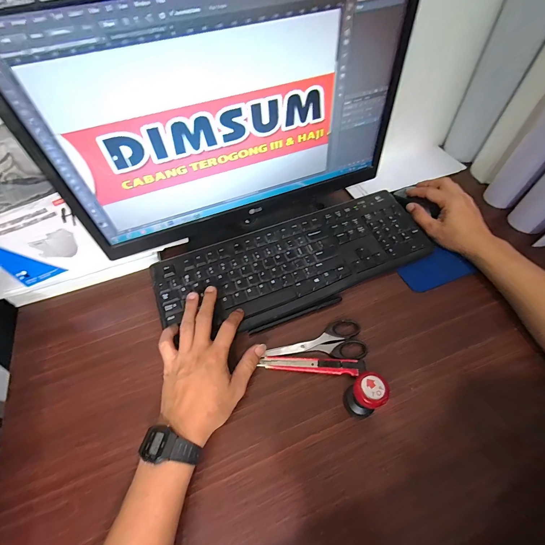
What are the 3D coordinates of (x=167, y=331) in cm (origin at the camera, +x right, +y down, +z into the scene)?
(-13.7, 7.7, 37.1)

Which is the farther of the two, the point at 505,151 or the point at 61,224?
the point at 505,151

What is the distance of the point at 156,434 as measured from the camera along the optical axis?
293mm

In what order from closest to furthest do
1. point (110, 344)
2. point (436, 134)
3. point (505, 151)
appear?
point (110, 344), point (505, 151), point (436, 134)

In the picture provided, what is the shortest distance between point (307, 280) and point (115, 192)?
0.281 metres

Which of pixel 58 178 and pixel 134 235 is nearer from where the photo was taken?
pixel 58 178

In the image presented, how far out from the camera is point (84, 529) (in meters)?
0.295

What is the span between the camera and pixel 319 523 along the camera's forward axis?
305mm

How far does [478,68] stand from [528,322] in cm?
46.0

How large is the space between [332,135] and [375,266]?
0.207 meters

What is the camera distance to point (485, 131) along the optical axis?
21.79 inches

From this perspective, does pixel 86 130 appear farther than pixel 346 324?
No

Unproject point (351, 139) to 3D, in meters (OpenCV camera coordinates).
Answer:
(0.116, -0.195, 0.416)

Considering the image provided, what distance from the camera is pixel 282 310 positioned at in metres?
0.420

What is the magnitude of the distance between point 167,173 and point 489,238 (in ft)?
1.558

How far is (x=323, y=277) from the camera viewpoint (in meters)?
0.438

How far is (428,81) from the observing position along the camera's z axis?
0.613 metres

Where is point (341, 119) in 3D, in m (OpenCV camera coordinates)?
(0.093, -0.207, 0.387)

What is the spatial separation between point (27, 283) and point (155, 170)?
0.262 meters

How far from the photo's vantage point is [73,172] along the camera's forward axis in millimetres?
306

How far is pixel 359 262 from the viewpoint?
1.486ft

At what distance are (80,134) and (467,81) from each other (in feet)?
2.179

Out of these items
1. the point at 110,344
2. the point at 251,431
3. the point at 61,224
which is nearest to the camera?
the point at 251,431
